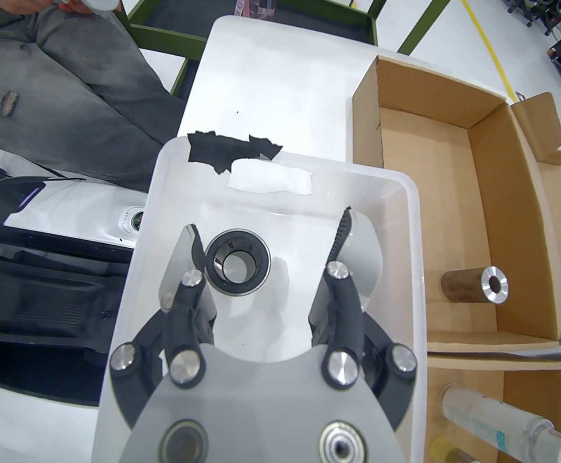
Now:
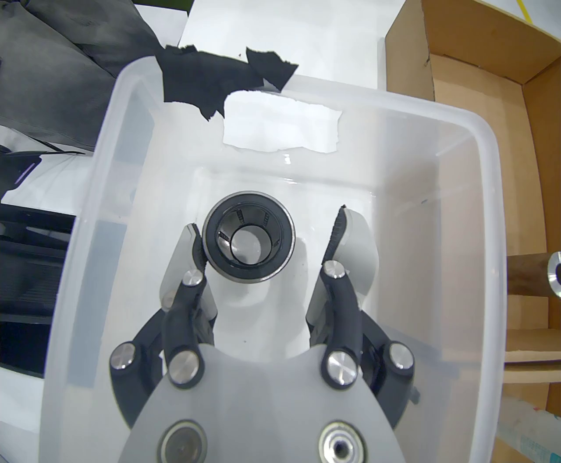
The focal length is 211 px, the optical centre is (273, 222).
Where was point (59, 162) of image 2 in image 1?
[63, 188]
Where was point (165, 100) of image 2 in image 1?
[189, 160]
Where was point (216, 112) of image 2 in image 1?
[226, 170]
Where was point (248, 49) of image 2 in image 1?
[250, 136]
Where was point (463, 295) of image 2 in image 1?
[399, 297]
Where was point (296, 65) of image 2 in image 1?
[281, 146]
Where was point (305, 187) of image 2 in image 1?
[290, 218]
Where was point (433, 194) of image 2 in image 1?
[381, 225]
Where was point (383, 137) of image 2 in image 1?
[343, 186]
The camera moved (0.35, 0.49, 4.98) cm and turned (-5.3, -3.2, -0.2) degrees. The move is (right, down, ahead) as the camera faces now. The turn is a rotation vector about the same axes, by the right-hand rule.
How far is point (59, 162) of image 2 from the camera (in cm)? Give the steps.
Same point in image 1: (63, 188)
Lens distortion: too large to triangulate
Estimated depth ≈ 42.1 cm
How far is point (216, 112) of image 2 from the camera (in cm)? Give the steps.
Same point in image 1: (226, 170)
Lens distortion: small
With the camera's turn undone = (226, 170) rotated by (5.3, 3.2, 0.2) degrees = (237, 149)
Parallax in y = 149 - 112 = 37 px
Pixels from centre = 149 - 222 = -73 px
Depth = (focal length * move down - pixels from centre * move ahead) / parallax = (211 * 0.49 - (-73) * 4.98) / 37 = (103.39 - (-363.54)) / 37 = 466.93 / 37 = 12.6 cm
